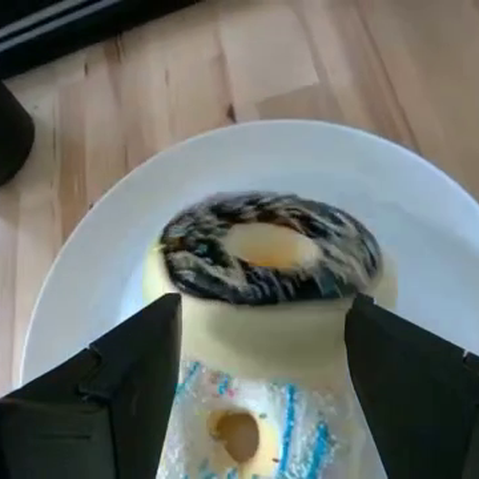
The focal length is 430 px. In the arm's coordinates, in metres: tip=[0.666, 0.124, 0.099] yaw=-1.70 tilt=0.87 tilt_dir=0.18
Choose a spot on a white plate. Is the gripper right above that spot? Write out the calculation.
White plate: at (467, 266)
Where the gripper would land: (271, 319)
Error right in the image ≈ 0.059 m
Error up in the image ≈ 0.030 m
Image right, in the arm's axes = (cos(yaw), sin(yaw)) = (cos(-1.70), sin(-1.70)) = (-0.129, -0.992)
Image up, in the arm's axes = (-sin(yaw), cos(yaw)) = (0.992, -0.129)
Move = error right · image right + error up · image up = 0.059 · (-0.129, -0.992) + 0.030 · (0.992, -0.129) = (0.022, -0.062) m
Goal = tip + move = (0.666, 0.124) + (0.022, -0.062) = (0.688, 0.062) m
Distance to move = √(0.022² + (-0.062)²) = 0.066 m
Lined up (within 0.02 m)? 0.066 ≥ 0.02, so no
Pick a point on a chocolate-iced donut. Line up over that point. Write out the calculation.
Chocolate-iced donut: at (266, 250)
Where the gripper would land: (271, 319)
Error right in the image ≈ -0.001 m
Error up in the image ≈ 0.020 m
Image right, in the arm's axes = (cos(yaw), sin(yaw)) = (cos(-1.70), sin(-1.70)) = (-0.129, -0.992)
Image up, in the arm's axes = (-sin(yaw), cos(yaw)) = (0.992, -0.129)
Move = error right · image right + error up · image up = -0.001 · (-0.129, -0.992) + 0.020 · (0.992, -0.129) = (0.020, -0.002) m
Goal = tip + move = (0.666, 0.124) + (0.020, -0.002) = (0.686, 0.122) m
Distance to move = √(0.020² + (-0.002)²) = 0.02010 m
Lined up before moving (within 0.02 m)? 0.02010 ≥ 0.02, so no
